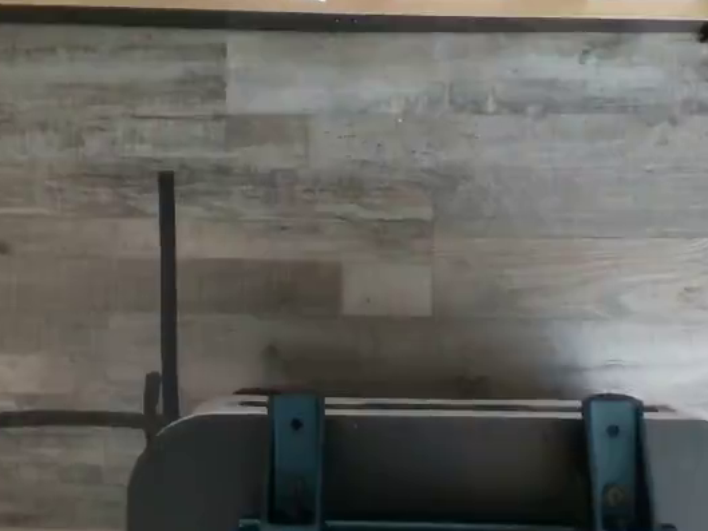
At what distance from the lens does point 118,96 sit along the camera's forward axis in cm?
96.7

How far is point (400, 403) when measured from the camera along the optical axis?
2.286 feet

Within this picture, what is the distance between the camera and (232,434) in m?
0.648

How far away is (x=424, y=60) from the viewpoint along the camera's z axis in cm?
95.3

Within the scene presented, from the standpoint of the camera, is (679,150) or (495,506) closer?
(495,506)

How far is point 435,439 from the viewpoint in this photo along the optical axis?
0.635 metres

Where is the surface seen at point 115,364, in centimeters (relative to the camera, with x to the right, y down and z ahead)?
(-28.4, 11.8, 96.4)

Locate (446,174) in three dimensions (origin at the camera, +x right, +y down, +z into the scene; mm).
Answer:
(108, -107, 947)

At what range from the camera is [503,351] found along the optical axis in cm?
93.9

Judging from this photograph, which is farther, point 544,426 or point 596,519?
point 544,426

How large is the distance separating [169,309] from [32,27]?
0.372 metres

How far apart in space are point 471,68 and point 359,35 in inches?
5.43

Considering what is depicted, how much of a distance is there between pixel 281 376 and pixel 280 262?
13.5 centimetres

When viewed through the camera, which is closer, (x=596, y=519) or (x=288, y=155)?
(x=596, y=519)

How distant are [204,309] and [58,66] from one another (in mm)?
337

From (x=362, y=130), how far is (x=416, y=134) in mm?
65

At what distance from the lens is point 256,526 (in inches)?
23.68

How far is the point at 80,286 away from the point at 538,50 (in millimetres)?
607

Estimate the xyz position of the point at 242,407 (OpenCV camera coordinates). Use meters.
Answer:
(-0.096, 0.122, 0.691)

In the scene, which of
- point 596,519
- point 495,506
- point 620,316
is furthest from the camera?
point 620,316

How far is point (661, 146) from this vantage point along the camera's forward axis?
938mm

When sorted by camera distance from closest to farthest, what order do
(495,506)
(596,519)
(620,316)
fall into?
1. (596,519)
2. (495,506)
3. (620,316)

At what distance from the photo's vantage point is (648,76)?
3.088 ft
